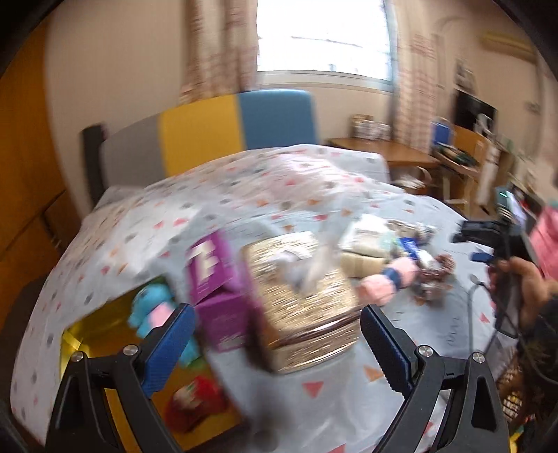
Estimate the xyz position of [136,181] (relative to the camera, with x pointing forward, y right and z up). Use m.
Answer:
(0.851, -0.686, 0.301)

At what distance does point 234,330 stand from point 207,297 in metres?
0.07

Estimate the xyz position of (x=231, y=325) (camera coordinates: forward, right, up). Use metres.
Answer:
(0.241, -0.056, -0.099)

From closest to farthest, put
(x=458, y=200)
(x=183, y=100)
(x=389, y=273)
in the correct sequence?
(x=389, y=273), (x=183, y=100), (x=458, y=200)

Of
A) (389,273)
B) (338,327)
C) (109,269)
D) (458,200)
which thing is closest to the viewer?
(338,327)

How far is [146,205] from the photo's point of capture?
59.5cm

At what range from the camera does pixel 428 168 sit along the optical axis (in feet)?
3.01

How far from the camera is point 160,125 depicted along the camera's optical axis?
2.592 ft

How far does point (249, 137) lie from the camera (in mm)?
897

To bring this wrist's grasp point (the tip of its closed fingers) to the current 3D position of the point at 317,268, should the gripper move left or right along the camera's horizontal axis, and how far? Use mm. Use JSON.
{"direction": "right", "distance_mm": 44}

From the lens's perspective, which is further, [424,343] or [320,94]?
[320,94]

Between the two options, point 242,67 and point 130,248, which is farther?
point 242,67

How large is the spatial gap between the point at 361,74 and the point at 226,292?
1.69 m

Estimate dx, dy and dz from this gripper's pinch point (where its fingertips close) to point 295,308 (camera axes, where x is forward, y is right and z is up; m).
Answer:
(0.086, 0.020, -0.034)

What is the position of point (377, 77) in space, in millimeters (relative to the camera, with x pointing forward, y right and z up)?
(1129, 765, 1263)

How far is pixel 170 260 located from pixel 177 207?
22.2 centimetres

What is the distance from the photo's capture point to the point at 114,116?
816 mm

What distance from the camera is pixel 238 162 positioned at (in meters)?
0.83

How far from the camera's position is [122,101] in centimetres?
78.4

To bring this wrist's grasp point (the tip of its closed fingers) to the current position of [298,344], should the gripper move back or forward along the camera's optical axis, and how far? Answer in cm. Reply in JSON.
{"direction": "forward", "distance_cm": 7.0}

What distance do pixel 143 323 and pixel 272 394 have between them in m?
0.22

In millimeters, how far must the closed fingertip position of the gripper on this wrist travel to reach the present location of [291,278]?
116

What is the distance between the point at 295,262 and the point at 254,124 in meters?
0.87

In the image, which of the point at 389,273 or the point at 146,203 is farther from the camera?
the point at 146,203

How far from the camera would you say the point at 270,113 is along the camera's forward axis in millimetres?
879

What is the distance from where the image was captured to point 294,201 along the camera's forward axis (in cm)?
60.6

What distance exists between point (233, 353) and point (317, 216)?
0.38 meters
